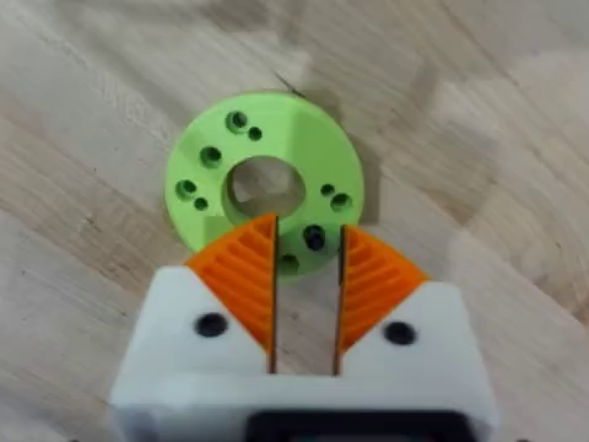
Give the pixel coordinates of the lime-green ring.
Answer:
(260, 184)

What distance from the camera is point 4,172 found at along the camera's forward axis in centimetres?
21.6

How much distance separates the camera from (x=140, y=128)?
0.683ft

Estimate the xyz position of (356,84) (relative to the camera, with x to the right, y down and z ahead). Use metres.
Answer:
(0.028, -0.062, 0.201)

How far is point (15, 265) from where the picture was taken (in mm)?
234

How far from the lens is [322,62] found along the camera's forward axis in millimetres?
198

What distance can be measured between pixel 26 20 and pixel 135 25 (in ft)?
0.155

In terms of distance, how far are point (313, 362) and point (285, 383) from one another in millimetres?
148

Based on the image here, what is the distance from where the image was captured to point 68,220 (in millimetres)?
225

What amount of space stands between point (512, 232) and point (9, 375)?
0.289 meters

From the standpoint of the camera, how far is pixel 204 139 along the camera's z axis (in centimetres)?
19.0

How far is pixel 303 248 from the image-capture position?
0.213 metres

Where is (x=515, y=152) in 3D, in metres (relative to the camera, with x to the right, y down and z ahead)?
(0.104, -0.032, 0.212)

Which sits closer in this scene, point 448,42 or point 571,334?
point 448,42

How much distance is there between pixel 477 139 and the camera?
0.209m

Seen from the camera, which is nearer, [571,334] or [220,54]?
[220,54]

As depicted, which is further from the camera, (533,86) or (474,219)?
(474,219)

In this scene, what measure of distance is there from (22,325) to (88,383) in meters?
0.050
